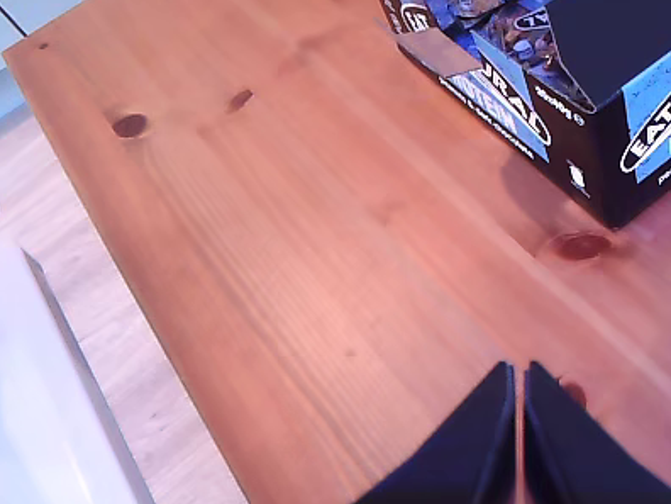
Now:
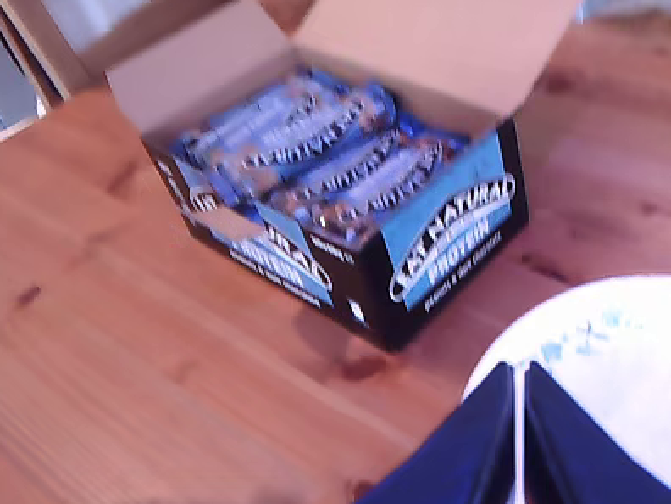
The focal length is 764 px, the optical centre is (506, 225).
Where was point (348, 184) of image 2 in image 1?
hidden
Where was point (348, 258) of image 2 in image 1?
[576, 118]
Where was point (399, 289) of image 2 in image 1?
[632, 159]
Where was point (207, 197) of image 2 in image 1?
[418, 14]
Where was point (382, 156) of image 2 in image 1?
out of view
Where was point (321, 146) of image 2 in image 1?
out of view
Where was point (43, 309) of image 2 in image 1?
[253, 116]
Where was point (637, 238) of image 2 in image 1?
out of view
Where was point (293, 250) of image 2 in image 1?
[511, 94]
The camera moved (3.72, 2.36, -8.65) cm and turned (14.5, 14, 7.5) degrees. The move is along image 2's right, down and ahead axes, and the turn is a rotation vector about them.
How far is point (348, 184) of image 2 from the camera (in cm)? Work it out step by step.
In image 1: hidden, so can't triangulate
Estimated depth ≈ 50.8 cm
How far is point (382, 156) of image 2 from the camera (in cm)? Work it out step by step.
In image 1: out of view, so can't triangulate
Estimated depth ≈ 52.6 cm
